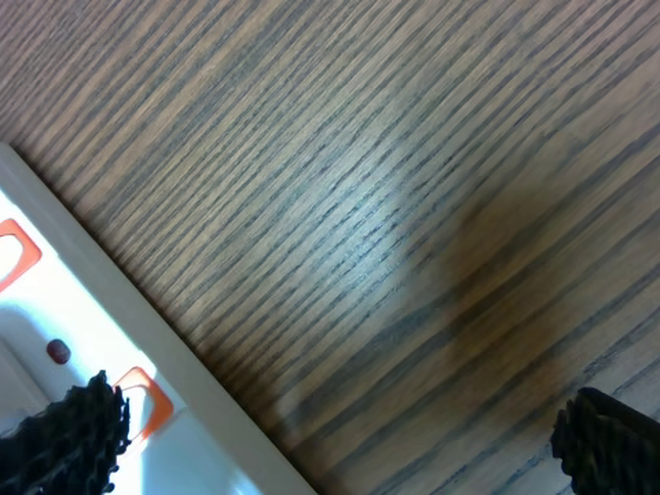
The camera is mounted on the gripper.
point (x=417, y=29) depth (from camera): 117 mm
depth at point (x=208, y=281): 133 mm
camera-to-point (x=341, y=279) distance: 123 mm
